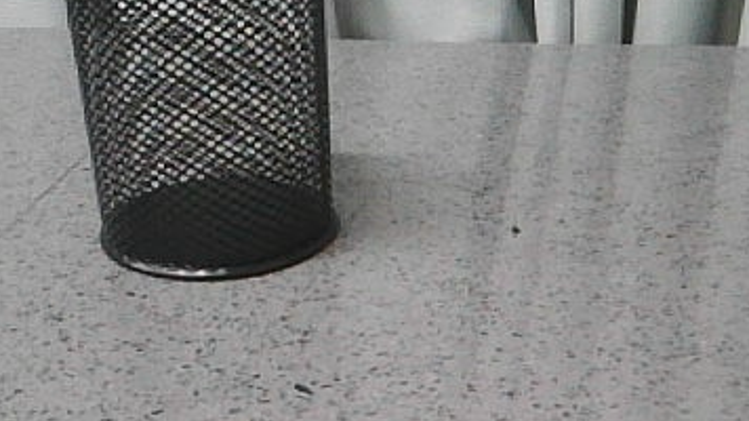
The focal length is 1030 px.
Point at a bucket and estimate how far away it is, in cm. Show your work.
Location: (198, 93)
Endpoints: (79, 99), (328, 97)
Apparent span = √((328 - 79)² + (99 - 97)²) = 249 px
Actual span ≈ 7.8 cm
Distance = focal length · actual span / apparent span = 1030 · 7.8 / 249 = 32.3 cm
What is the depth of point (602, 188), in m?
0.394
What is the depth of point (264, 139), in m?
0.328
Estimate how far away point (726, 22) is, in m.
0.609
